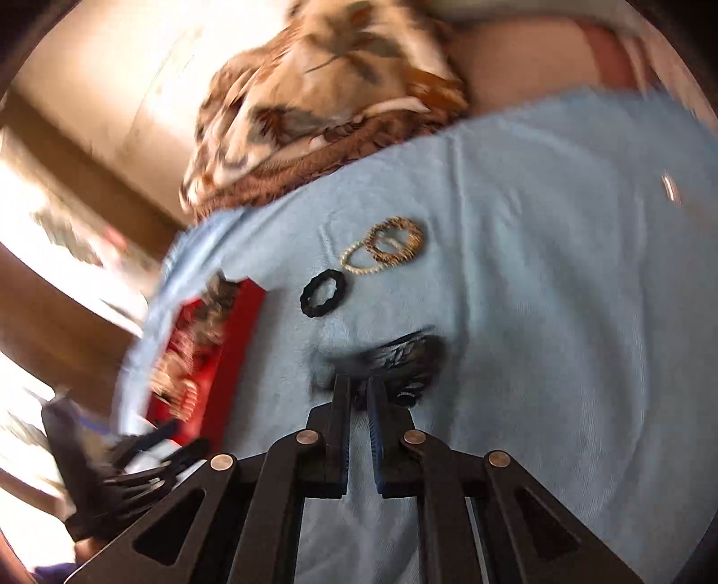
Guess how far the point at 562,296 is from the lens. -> The depth at the point at 562,296 is 15.4 cm.
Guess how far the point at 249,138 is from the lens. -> The depth at the point at 249,138 is 39.9 cm.
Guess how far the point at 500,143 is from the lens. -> The depth at the point at 500,143 is 25.7 cm.
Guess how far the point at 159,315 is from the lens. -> The depth at the point at 159,315 is 58.9 cm.
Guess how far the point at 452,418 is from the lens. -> The depth at the point at 452,418 is 16.4 cm.
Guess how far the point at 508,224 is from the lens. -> The depth at the point at 508,224 is 20.6 cm.
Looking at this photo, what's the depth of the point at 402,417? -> From the lens, the point at 402,417 is about 8.8 cm away.
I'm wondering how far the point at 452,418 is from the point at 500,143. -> A straight line from the point at 500,143 to the point at 452,418 would be 31.2 cm long.
